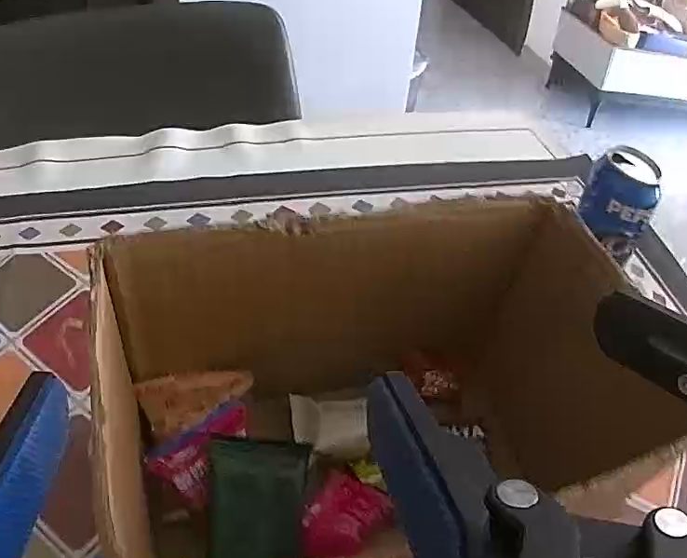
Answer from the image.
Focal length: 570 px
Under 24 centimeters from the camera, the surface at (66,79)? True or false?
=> false
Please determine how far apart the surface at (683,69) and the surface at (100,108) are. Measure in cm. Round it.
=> 248 centimeters
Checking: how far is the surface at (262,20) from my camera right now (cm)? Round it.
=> 57 centimeters
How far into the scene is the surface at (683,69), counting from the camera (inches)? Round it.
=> 82 inches
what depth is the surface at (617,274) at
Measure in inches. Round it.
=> 10 inches
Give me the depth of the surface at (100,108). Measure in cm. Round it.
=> 54 centimeters
